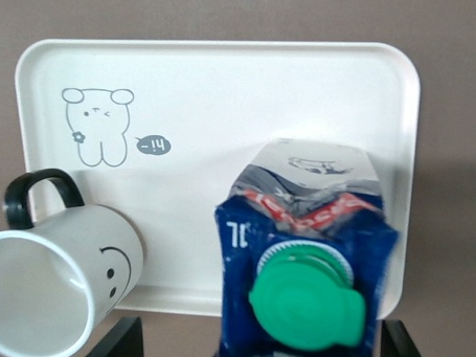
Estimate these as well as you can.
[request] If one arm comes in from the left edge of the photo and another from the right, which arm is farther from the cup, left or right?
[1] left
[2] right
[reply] [2] right
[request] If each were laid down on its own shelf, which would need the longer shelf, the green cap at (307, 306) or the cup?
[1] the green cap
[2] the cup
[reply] [2] the cup
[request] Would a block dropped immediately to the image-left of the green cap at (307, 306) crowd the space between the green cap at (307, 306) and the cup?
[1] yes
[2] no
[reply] [1] yes
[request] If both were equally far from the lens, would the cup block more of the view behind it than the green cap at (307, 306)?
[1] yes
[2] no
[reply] [1] yes
